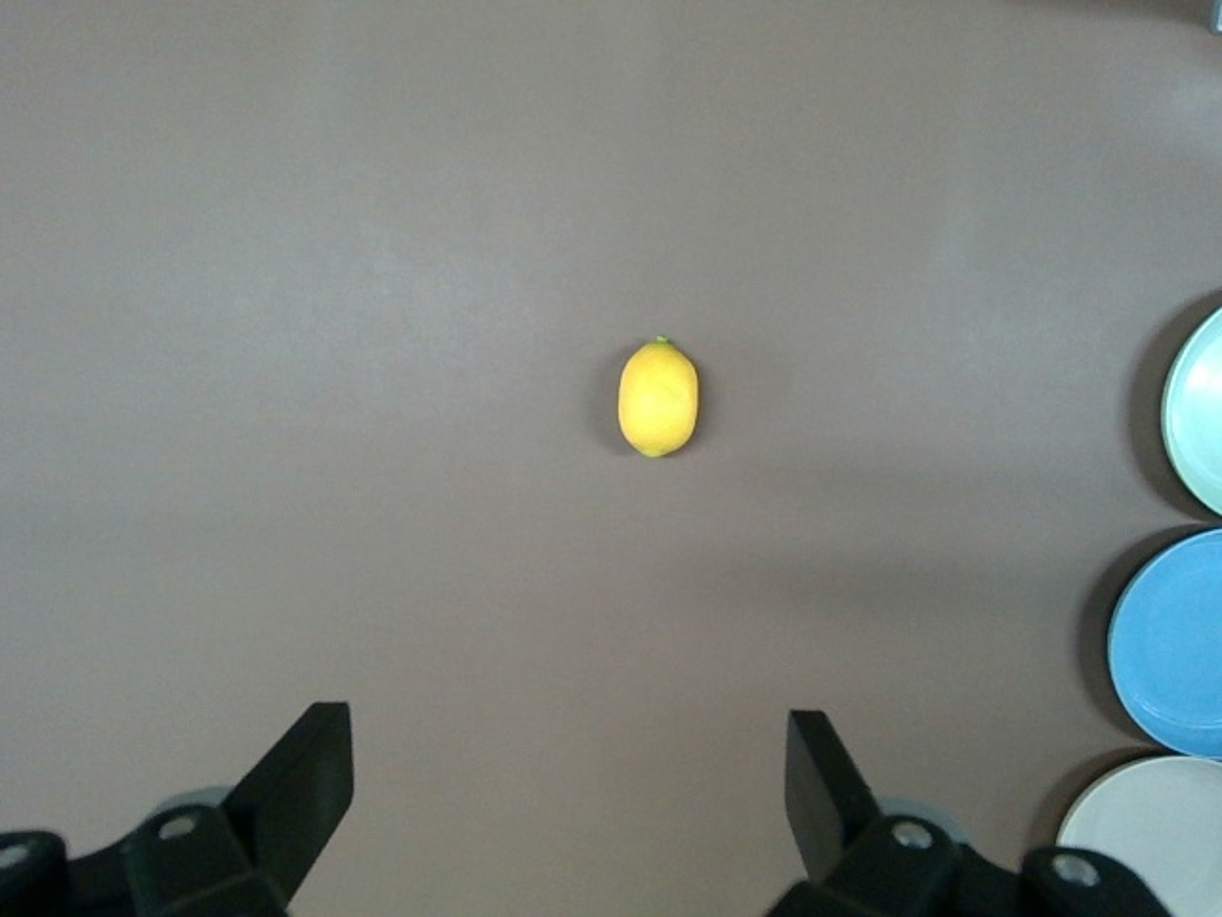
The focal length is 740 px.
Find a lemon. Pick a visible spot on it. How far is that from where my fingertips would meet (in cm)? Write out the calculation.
Where the fingertips would meet: pixel (570, 746), depth ≈ 16.4 cm
Lemon: pixel (659, 390), depth ≈ 55.4 cm
Forward = object depth - fingertip depth = 55.4 - 16.4 = 39.0 cm
Right of the fingertips ≈ 4.2 cm
Down from the fingertips ≈ -11.9 cm
Total distance = sqrt(forward^2 + right^2 + down^2) = sqrt(39.0^2 + 4.2^2 + (-11.9)^2) = 41.0 cm
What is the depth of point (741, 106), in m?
0.583
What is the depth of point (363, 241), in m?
0.600
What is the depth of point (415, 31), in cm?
57.9
